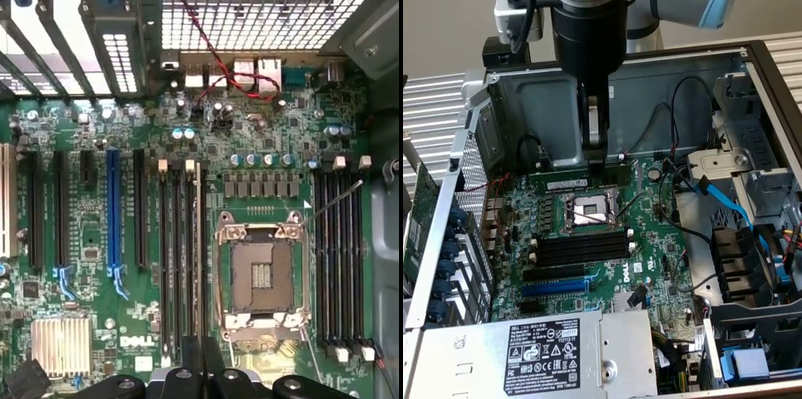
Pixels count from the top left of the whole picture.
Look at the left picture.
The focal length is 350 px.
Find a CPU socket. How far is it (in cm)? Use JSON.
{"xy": [261, 276], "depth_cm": 27.8}
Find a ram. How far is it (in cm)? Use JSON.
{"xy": [196, 258], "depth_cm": 27.6}
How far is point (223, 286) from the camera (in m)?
0.277
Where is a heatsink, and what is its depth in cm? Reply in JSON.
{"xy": [62, 345], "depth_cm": 26.8}
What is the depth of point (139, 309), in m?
0.276
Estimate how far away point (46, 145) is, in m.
0.275
